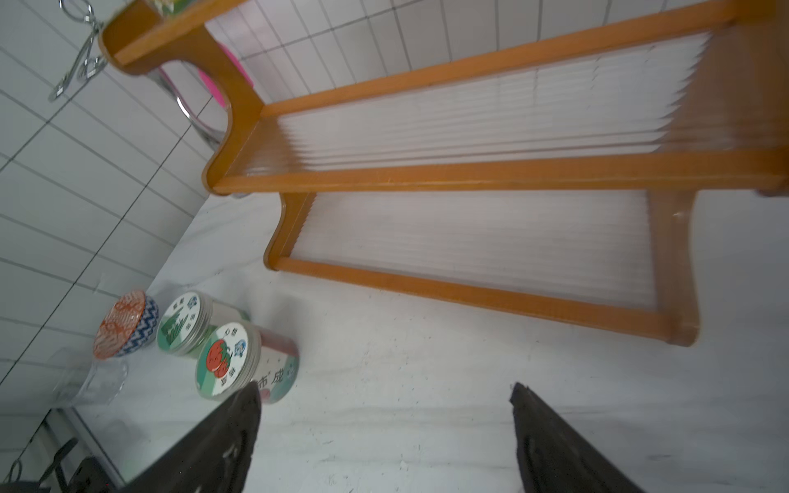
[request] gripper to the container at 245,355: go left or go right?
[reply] Left.
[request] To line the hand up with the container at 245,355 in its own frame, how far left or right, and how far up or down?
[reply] 15.4 centimetres left / 14.7 centimetres down.
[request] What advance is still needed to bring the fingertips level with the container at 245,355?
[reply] Approx. 15.8 centimetres.
